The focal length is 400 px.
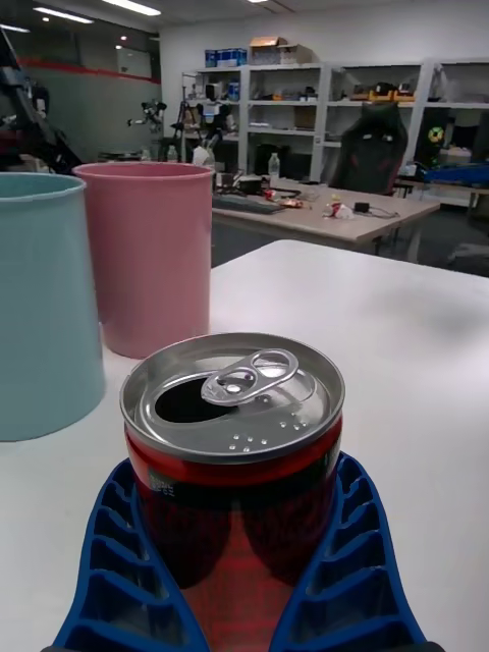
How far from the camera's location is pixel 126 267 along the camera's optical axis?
453mm

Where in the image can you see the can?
[234,457]

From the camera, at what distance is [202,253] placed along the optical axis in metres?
0.494

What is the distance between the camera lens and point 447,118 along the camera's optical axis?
10.581 ft

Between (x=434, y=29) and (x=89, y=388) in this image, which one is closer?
(x=89, y=388)

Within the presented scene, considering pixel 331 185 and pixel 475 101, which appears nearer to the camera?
pixel 331 185

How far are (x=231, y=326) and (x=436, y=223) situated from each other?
581.8cm

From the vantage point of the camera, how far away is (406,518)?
318 millimetres

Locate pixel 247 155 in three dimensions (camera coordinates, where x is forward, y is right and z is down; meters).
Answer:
(7.386, 0.084, -3.211)

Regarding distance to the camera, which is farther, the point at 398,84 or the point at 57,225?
the point at 398,84

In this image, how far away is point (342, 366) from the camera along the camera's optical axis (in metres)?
0.516

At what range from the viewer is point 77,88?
6570 millimetres

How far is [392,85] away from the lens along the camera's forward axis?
590.9 cm

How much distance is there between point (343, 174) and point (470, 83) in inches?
150.67

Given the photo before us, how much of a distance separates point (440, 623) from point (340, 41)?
24.743 feet

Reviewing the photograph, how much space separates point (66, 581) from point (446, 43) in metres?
7.103

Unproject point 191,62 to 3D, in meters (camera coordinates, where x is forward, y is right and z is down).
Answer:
(7.402, -0.960, -4.966)

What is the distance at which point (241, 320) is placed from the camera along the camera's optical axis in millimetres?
627
